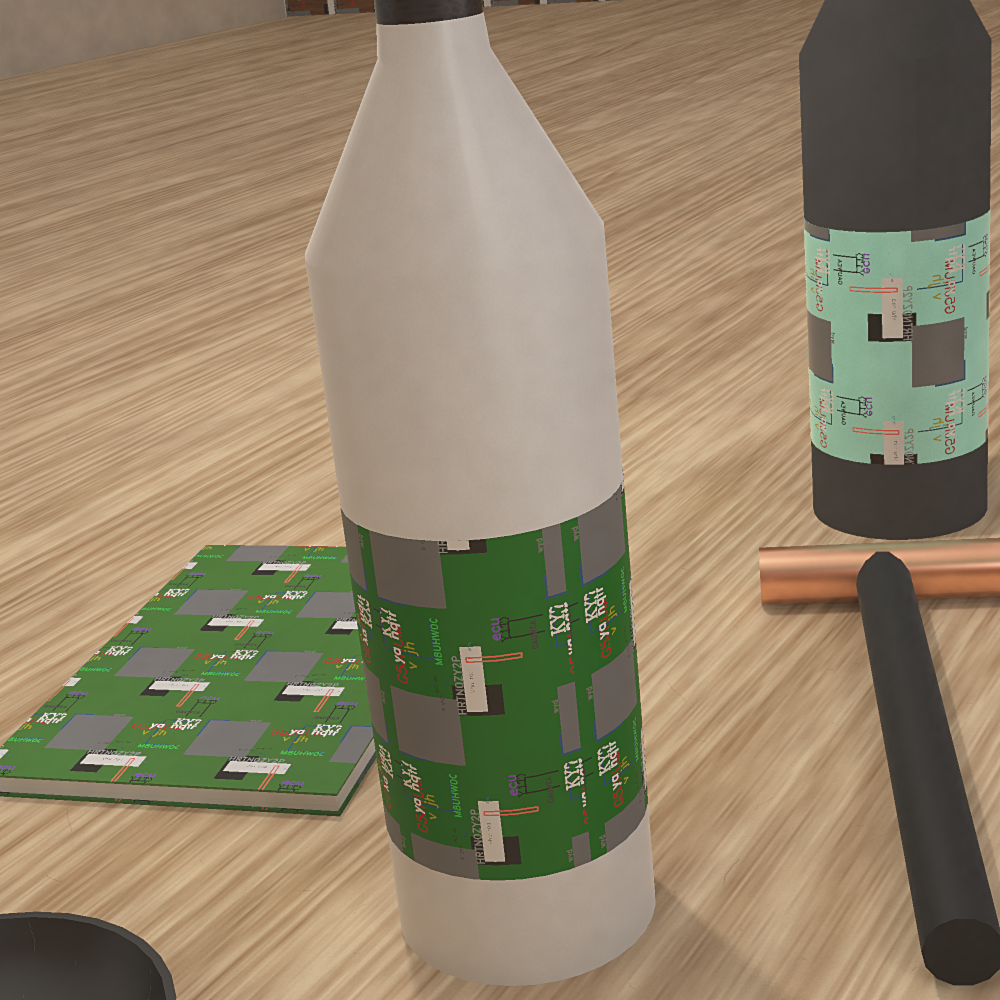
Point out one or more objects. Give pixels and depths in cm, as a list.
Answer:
- book (214, 695): 71.6 cm

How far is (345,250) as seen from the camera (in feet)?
1.50

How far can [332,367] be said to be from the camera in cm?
47.6

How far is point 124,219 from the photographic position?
1823mm

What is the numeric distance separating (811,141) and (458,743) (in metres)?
0.40

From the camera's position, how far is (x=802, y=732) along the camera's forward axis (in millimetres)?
659

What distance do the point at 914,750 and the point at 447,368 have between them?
0.25m

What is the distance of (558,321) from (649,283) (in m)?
0.89

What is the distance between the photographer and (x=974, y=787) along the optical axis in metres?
0.61

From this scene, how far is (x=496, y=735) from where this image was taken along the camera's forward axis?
1.627 feet

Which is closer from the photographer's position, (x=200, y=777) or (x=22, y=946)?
(x=22, y=946)

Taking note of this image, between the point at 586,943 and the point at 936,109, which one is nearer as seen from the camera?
the point at 586,943

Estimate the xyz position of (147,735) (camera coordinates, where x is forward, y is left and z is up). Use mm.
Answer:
(689, 146, -98)

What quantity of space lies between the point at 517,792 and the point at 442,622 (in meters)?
0.06

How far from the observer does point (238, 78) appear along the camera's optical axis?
2.99 meters

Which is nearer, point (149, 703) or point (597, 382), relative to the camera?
point (597, 382)

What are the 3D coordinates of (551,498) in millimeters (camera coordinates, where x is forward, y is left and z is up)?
(474, -15, 0)

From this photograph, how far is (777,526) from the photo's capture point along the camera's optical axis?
853 millimetres
